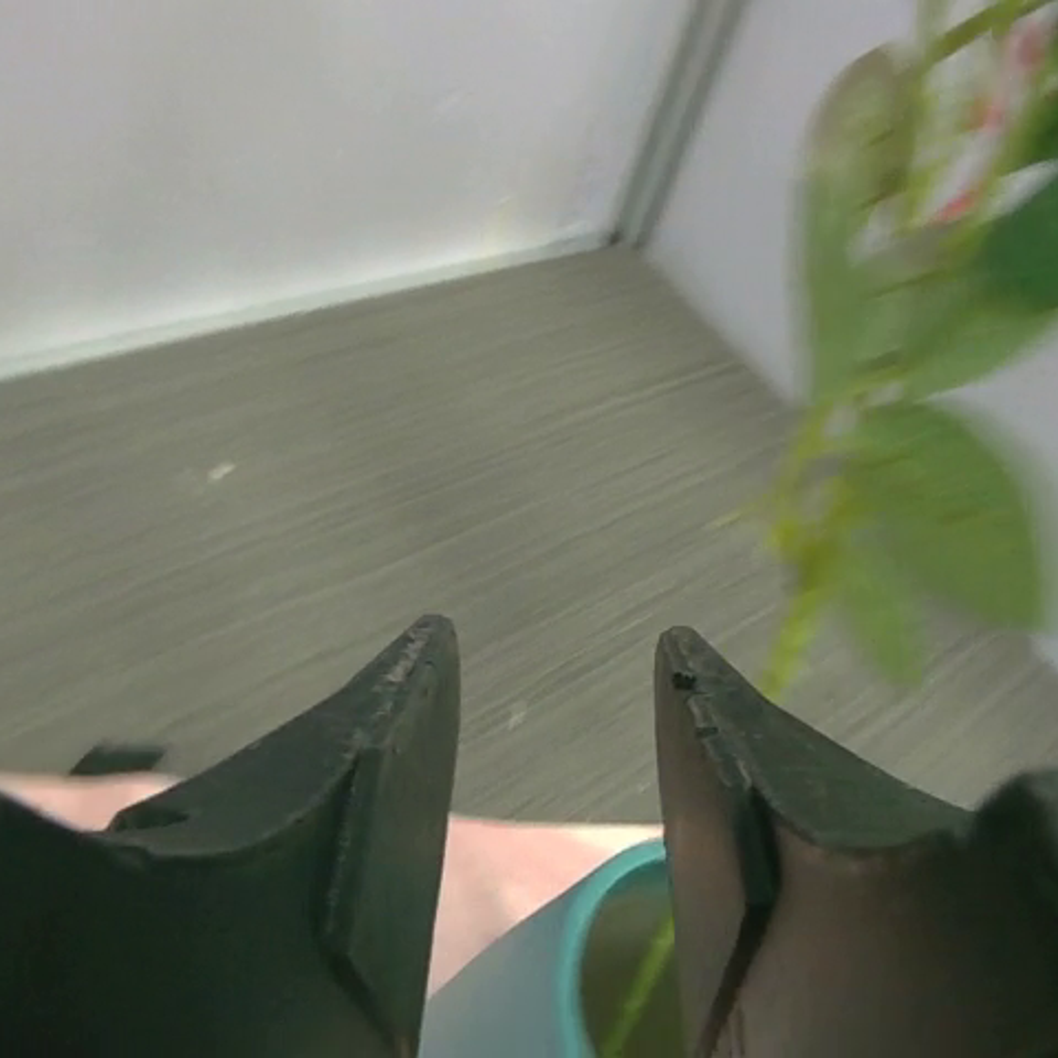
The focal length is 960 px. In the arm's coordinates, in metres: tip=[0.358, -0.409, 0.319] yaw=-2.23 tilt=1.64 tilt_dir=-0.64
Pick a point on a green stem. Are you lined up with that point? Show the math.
Green stem: pixel (635, 997)
Going straight down, the gripper lands: below the picture
Offset right in the picture: about 0.057 m
Offset up in the picture: about -0.008 m (measured in the arm's xy plane; from this camera angle, the point appears above the landing spot)
Picture right, in the arm's axes = (cos(yaw), sin(yaw)) = (cos(-2.23), sin(-2.23)) = (-0.612, -0.790)
Picture up, in the arm's axes = (-sin(yaw), cos(yaw)) = (0.790, -0.612)
Move = offset right * picture right + offset up * picture up = 0.057 * (-0.612, -0.790) + (-0.008) * (0.790, -0.612) = (-0.041, -0.040) m
Target = tip + move = (0.358, -0.409) + (-0.041, -0.040) = (0.317, -0.449) m
Distance to move = sqrt((-0.041)^2 + (-0.040)^2) = 0.057 m
Lined up (within 0.02 m)? 0.057 >= 0.02, so no
